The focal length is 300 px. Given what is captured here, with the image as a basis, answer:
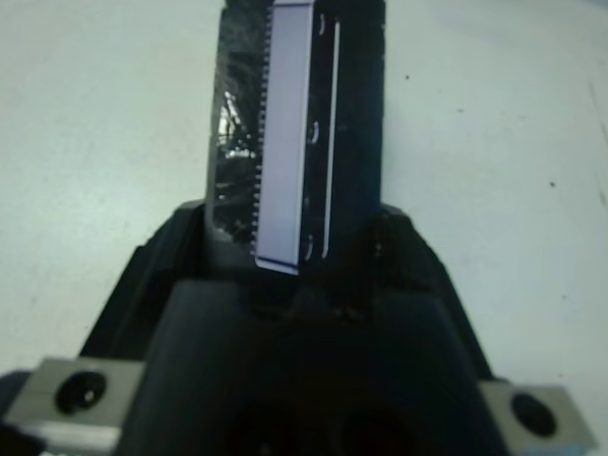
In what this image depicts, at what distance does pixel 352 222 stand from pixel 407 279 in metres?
0.03

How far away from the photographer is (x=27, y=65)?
0.458 ft

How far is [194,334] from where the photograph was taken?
0.05m

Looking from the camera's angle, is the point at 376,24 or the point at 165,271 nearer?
the point at 165,271

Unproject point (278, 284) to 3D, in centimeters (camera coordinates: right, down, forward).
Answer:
(-0.8, 1.8, 9.3)

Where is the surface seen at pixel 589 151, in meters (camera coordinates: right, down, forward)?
(0.162, -0.043, 0.174)

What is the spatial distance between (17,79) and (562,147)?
288 millimetres

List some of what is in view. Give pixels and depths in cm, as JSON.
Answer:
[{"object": "lid", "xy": [285, 130], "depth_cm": 9.8}]

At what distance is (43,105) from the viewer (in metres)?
0.14

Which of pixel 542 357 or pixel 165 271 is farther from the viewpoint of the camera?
pixel 542 357

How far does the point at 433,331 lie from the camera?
0.05 meters

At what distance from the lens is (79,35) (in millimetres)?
146

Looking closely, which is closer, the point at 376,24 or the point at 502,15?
the point at 376,24

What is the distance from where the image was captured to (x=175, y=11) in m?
0.16

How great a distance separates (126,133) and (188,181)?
0.04 metres

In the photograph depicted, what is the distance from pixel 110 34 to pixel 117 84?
31 millimetres

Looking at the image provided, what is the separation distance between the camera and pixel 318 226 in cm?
9.7

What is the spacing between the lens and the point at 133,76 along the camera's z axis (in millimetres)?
145
